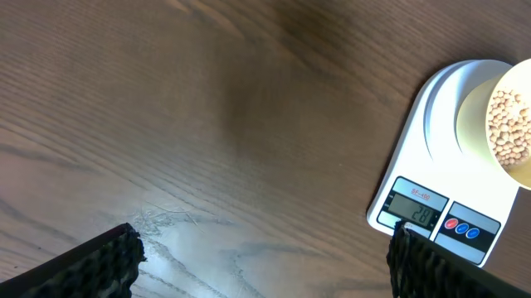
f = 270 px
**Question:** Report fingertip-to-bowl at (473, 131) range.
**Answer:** about 9.6 inches

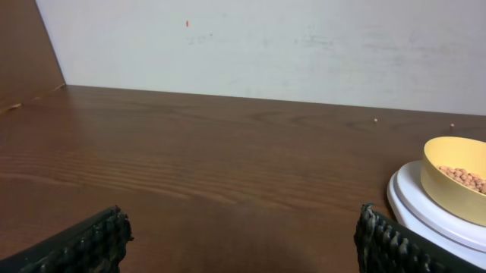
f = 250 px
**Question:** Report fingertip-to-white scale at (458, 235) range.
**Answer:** about 10.9 inches

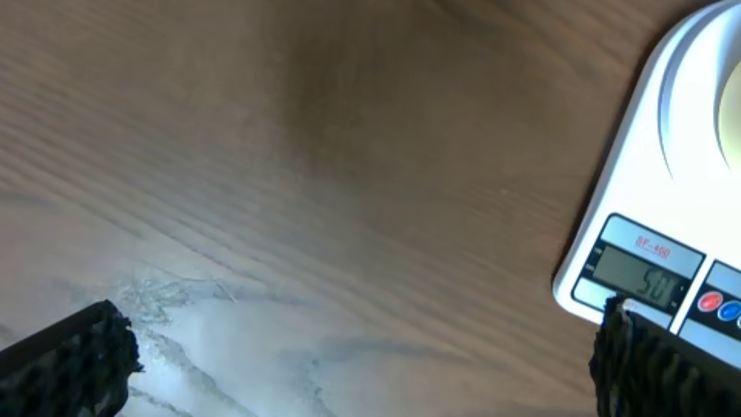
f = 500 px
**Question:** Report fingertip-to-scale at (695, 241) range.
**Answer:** about 10.6 inches

